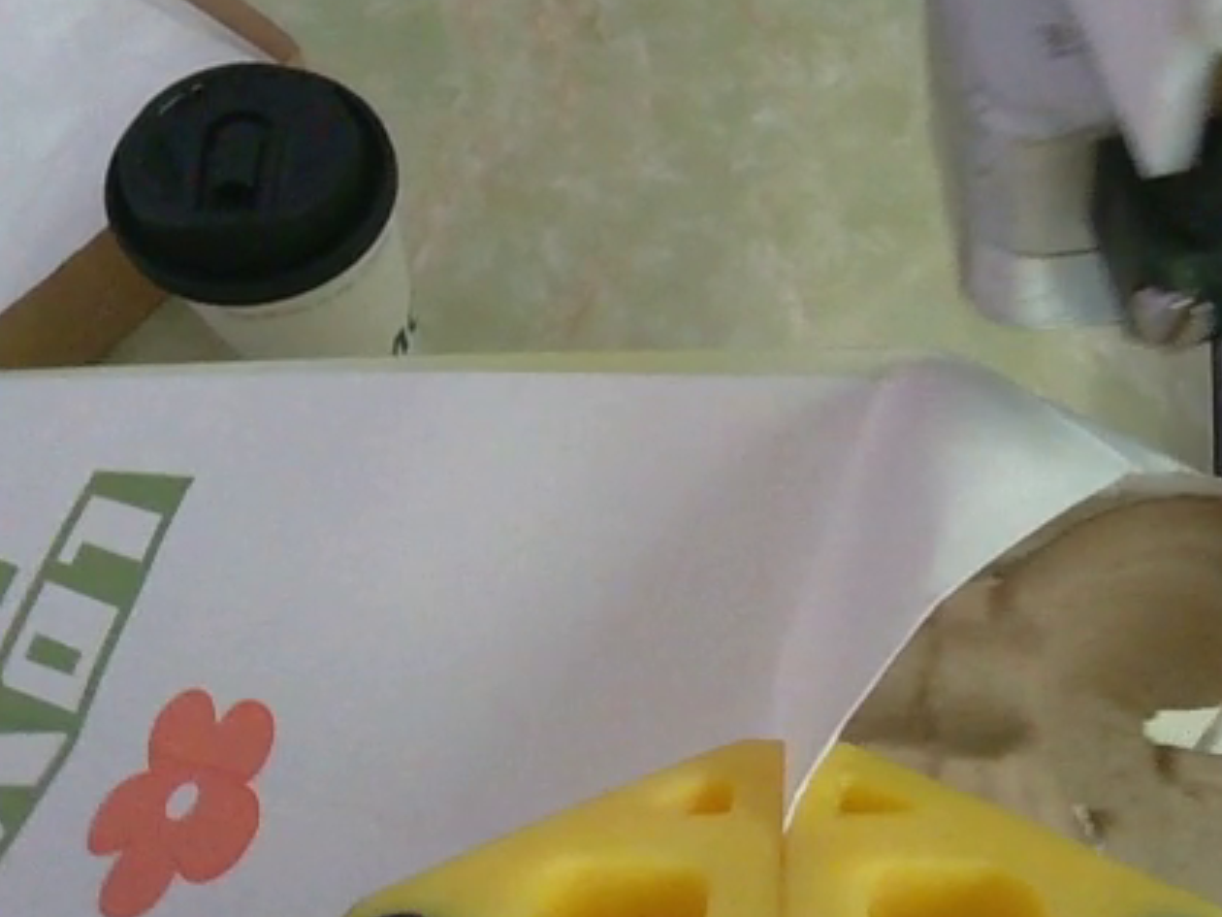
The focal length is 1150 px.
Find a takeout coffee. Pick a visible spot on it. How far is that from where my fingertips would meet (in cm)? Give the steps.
Where the fingertips would meet: at (784, 729), depth ≈ 9.5 cm
Takeout coffee: at (251, 213), depth ≈ 34.0 cm
Forward = object depth - fingertip depth = 34.0 - 9.5 = 24.5 cm
Right of the fingertips ≈ -15.6 cm
Down from the fingertips ≈ -7.7 cm
Straight-line distance = √(forward² + right² + down²) = √(24.5² + (-15.6)² + (-7.7)²) = 30.0 cm
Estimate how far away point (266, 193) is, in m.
0.345
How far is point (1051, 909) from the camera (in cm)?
6.6
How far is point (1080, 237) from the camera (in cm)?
9.2
